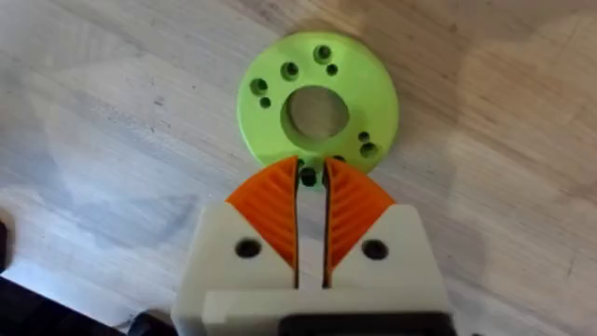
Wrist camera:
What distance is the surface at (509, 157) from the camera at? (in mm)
196 mm
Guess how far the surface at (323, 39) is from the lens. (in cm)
17.9 cm
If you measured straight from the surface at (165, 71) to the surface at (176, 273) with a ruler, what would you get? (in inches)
6.4 in
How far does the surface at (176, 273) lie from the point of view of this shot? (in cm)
27.5 cm
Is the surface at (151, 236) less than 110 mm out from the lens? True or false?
False
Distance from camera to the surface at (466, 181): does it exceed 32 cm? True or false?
False
